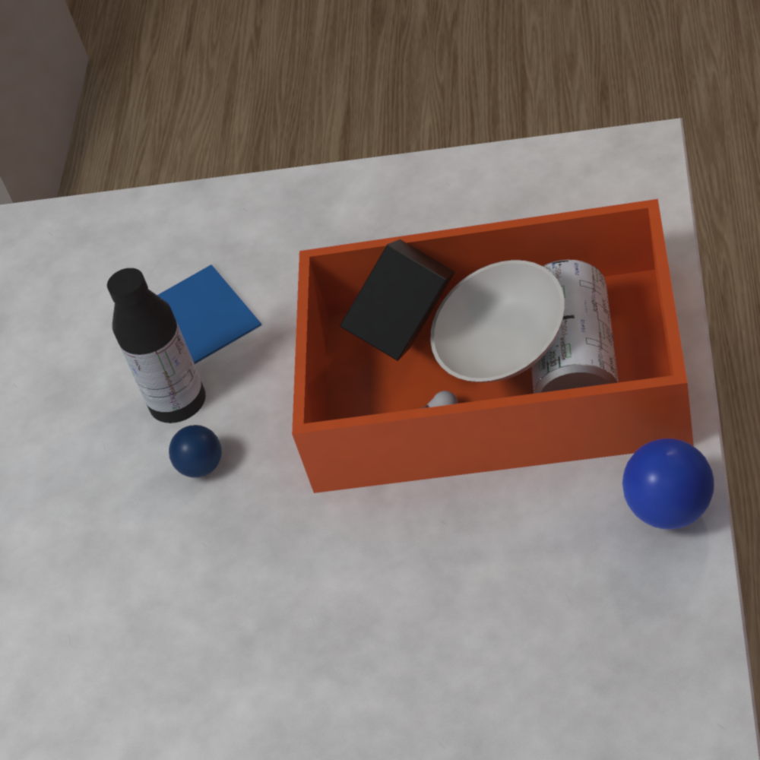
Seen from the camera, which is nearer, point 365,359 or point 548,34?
point 365,359

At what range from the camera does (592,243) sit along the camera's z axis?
143.6 cm

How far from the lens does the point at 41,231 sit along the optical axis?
5.423ft

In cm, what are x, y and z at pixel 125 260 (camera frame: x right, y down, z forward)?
(-23.6, -11.1, 160.2)

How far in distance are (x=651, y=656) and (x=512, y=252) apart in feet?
1.26

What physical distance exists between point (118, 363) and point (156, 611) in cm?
27.3

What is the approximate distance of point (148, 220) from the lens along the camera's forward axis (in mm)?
1633

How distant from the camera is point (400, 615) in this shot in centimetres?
128.3

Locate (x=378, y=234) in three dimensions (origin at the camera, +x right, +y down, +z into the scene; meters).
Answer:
(-0.002, -0.131, 1.558)

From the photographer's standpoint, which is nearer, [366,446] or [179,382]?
[366,446]

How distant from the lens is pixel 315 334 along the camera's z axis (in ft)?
4.68

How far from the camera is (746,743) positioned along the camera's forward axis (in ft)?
3.81

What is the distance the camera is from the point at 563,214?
1420mm

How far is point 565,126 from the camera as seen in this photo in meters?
2.92

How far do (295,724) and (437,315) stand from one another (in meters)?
0.34

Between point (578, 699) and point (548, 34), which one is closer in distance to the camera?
point (578, 699)

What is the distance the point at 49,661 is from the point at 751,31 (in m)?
2.06
